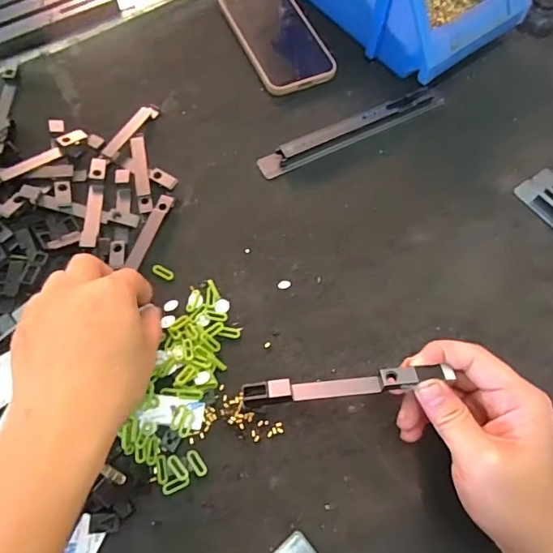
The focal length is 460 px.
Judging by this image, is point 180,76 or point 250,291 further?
point 180,76

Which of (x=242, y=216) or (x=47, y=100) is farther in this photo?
(x=47, y=100)

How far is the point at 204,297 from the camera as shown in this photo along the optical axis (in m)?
0.381

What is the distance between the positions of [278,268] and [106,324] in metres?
0.165

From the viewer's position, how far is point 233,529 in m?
0.317

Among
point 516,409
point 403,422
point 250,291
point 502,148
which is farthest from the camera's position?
point 502,148

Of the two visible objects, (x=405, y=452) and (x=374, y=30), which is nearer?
(x=405, y=452)

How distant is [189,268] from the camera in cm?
39.6

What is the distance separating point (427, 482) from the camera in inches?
12.95

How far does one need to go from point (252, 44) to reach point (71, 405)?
0.414 meters

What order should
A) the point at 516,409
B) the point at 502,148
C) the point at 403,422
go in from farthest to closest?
the point at 502,148, the point at 403,422, the point at 516,409

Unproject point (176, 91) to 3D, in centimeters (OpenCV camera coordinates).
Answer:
(-10.4, -19.3, 47.5)

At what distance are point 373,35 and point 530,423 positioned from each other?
388 mm

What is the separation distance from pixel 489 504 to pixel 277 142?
34.1cm

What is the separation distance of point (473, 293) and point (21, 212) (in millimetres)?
390

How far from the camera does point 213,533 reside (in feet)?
1.037

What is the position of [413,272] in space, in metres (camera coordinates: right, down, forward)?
(0.116, -0.003, 0.387)

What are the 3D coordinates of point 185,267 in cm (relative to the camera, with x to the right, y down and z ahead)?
(-7.9, -0.7, 39.6)

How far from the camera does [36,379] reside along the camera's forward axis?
0.252 m

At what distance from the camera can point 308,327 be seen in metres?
0.376

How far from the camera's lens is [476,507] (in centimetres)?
27.3

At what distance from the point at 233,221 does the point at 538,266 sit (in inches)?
10.61

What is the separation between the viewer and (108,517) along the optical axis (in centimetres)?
31.0
